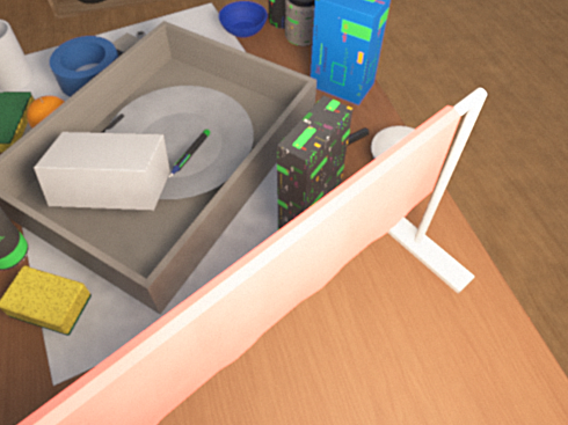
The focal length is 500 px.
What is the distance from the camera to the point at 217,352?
0.394 m

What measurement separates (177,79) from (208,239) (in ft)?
1.140

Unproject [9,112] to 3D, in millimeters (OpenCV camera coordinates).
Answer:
(-440, -160, 779)

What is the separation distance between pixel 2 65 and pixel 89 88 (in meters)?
0.185

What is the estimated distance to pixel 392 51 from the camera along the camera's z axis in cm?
189.0

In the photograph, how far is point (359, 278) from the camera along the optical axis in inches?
25.82

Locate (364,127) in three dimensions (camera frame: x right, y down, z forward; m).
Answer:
(0.127, -0.134, 0.781)

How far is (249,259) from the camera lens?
13.73 inches

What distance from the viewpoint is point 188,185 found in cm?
71.5

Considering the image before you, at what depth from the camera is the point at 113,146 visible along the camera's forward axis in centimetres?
65.5

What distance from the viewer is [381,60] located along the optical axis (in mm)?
1860

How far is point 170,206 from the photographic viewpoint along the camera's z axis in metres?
0.710

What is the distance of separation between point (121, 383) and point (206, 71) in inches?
25.75

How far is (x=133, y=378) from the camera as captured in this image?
0.323 m

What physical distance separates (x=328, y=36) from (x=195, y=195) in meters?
0.317

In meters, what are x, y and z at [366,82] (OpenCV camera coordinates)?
(0.136, -0.214, 0.809)
